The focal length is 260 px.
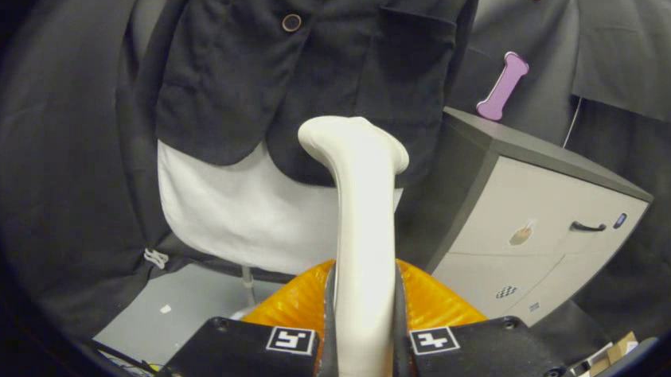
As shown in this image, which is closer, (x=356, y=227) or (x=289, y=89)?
(x=356, y=227)

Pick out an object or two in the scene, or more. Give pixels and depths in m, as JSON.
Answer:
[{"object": "grey floor", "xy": [187, 307], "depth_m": 0.815}, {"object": "dark button-front jacket", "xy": [362, 21], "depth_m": 0.212}, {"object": "white garment steamer", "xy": [362, 227], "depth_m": 0.119}, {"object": "pale drawer cabinet", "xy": [537, 227], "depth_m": 0.254}]

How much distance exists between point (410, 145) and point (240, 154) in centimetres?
19.0

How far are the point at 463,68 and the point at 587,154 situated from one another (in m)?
0.67

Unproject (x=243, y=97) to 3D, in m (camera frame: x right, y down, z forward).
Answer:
(-0.094, -0.100, 0.228)

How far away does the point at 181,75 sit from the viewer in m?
0.22

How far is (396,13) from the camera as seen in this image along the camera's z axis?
20.6 centimetres

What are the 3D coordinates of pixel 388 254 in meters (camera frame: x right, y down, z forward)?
(0.023, 0.035, 0.113)

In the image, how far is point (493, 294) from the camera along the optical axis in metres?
0.32

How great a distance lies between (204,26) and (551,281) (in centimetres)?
68.4

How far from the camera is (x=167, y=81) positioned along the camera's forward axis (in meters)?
0.22

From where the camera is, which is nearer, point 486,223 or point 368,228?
point 368,228

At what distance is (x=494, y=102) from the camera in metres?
0.75

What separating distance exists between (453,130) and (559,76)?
91.4 centimetres

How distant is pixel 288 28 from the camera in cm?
20.3

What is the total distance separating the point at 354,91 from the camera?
0.819ft

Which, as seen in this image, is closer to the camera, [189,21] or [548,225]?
[189,21]

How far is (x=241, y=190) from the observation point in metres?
0.28
